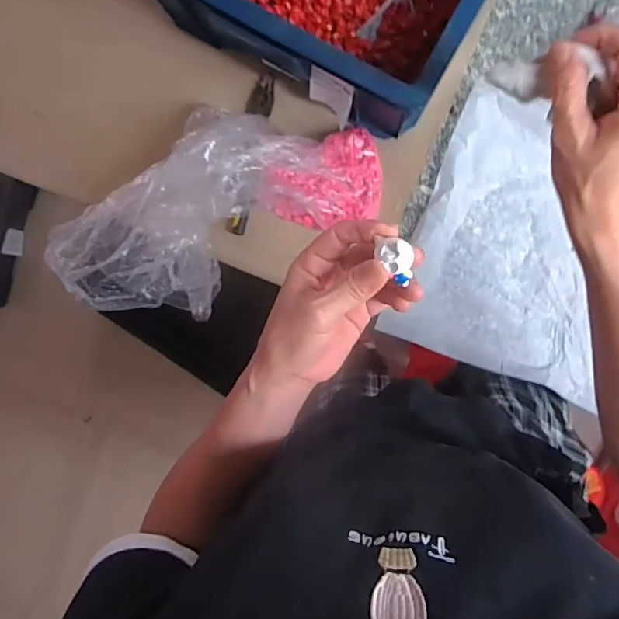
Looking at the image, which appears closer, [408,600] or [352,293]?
[408,600]

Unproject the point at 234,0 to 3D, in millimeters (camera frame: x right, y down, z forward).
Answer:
(-69, -283, 451)

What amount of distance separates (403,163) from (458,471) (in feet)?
1.351

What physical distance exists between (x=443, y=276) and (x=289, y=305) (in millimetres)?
344

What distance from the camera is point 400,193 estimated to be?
62.2 cm

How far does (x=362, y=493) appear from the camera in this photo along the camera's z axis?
0.973 feet

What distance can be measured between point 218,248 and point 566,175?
1.381ft

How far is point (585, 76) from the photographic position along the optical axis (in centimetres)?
30.3

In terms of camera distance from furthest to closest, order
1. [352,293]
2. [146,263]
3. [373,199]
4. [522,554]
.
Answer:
1. [373,199]
2. [146,263]
3. [352,293]
4. [522,554]

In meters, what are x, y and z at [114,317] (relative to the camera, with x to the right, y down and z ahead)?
(-0.435, 0.017, 1.104)

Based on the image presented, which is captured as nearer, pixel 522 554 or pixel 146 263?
pixel 522 554

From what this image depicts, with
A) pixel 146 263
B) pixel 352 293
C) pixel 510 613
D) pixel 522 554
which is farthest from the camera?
pixel 146 263

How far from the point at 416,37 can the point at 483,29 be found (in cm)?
9.1

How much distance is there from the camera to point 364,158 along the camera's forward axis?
1.904 ft

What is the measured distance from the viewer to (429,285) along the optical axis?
2.007ft

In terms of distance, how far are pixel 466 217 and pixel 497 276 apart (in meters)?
0.082

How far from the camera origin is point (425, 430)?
424 millimetres

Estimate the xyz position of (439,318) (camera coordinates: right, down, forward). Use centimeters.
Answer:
(16.1, 1.0, 61.3)

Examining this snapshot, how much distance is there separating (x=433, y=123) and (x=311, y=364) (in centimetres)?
40.9

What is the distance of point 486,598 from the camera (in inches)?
9.05

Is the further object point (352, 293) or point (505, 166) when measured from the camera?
point (505, 166)

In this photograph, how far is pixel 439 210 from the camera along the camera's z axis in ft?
1.979

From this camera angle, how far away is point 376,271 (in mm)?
301
